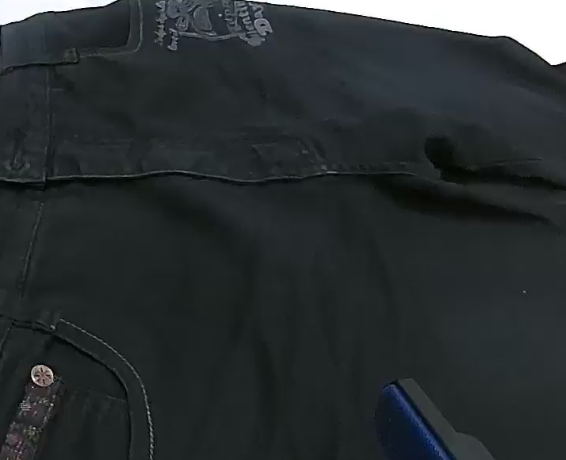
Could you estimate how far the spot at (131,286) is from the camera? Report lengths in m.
0.215 meters
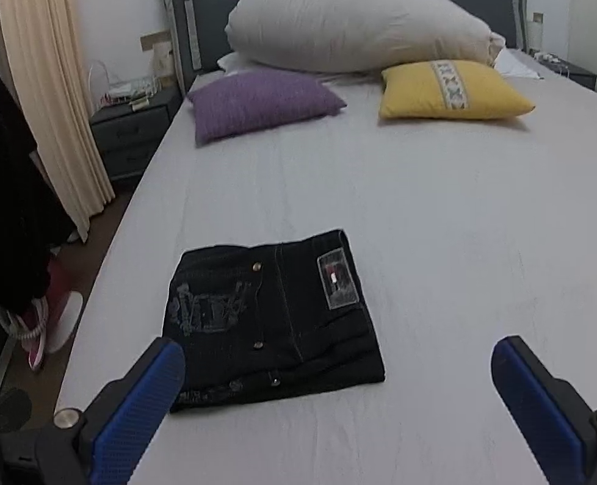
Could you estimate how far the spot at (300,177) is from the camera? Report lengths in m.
0.709 meters
